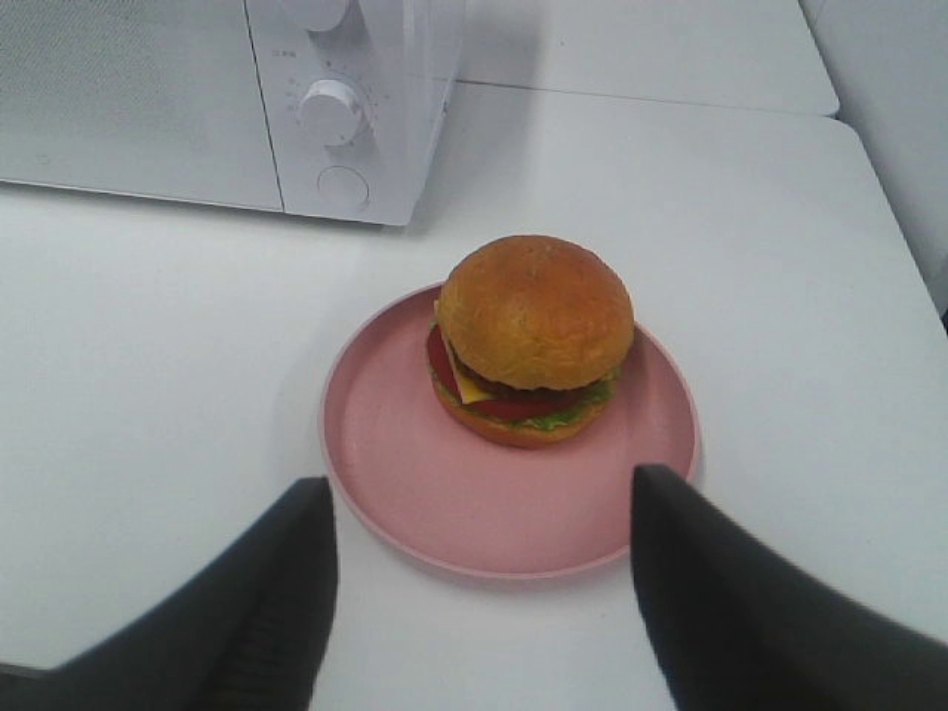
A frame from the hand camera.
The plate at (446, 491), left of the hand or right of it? left
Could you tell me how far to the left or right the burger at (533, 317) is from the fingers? right: 3.5 centimeters
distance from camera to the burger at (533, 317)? 36.8 centimeters
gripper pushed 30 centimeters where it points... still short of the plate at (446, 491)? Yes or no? no
